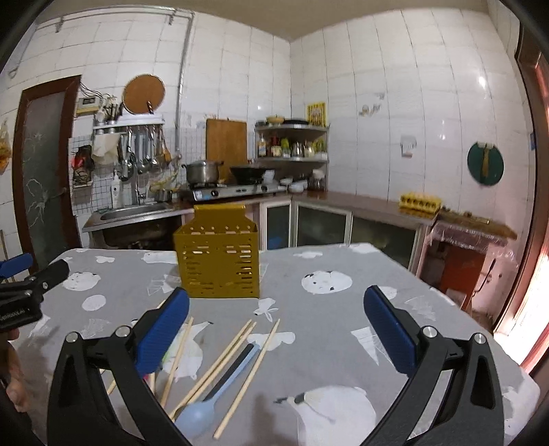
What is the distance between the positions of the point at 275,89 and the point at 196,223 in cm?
227.6

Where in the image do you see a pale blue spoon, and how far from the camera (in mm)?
(209, 401), 167 mm

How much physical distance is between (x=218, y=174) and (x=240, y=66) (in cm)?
130.1

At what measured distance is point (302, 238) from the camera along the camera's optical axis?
1.774 meters

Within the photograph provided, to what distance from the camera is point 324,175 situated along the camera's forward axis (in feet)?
6.741

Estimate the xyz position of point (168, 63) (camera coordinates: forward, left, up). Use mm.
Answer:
(1246, 927, 1403)

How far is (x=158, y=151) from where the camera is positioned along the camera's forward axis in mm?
1409

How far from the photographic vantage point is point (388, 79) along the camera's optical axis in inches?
53.38

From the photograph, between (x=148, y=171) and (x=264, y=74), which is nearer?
(x=148, y=171)

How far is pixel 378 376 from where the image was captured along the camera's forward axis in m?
0.195

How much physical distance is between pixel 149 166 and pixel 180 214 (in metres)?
0.588

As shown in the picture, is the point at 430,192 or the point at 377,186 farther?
the point at 377,186

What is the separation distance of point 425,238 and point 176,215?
1436 mm

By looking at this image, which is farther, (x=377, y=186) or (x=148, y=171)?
(x=377, y=186)

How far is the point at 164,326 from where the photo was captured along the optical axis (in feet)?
0.248

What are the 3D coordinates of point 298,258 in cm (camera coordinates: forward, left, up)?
(54.4, -5.9, -8.6)

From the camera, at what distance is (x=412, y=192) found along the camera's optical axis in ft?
4.836

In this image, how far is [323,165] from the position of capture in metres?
2.097
